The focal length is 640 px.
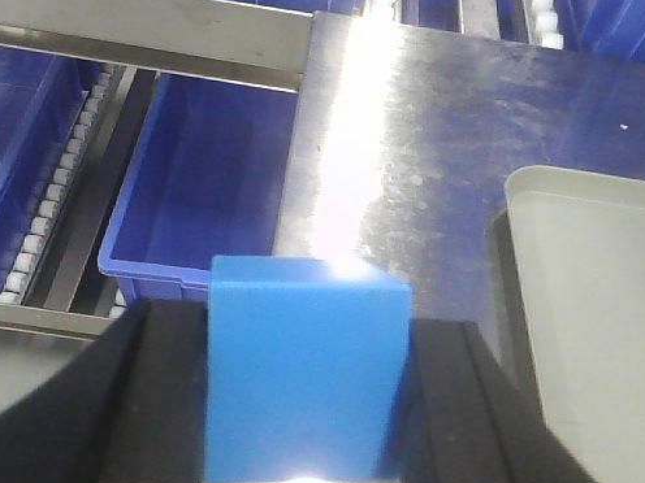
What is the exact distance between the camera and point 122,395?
8.9 centimetres

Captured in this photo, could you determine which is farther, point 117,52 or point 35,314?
point 35,314

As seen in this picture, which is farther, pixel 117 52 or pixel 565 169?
pixel 117 52

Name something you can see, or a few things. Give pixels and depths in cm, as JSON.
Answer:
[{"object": "steel table", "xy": [411, 131], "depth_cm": 45.6}, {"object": "grey tray", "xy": [619, 327], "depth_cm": 35.8}, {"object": "blue block", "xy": [304, 371], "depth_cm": 10.7}]

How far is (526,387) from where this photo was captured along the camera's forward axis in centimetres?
33.2

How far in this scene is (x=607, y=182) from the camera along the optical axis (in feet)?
1.375

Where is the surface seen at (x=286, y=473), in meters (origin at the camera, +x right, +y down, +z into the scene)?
(-0.006, 0.039, 0.110)

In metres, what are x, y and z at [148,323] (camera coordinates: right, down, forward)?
(-0.030, 0.014, 0.109)

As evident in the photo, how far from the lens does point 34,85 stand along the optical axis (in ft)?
3.675

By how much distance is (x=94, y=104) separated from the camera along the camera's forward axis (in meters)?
1.138

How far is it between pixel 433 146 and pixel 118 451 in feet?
1.290

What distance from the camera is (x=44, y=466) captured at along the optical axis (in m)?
0.068

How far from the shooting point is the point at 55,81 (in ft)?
3.224

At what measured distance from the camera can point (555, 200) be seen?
422 millimetres

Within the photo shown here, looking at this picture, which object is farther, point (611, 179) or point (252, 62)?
point (252, 62)

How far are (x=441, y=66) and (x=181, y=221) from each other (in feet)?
1.924

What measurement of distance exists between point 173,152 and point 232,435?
38.87 inches

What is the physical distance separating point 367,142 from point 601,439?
0.747ft
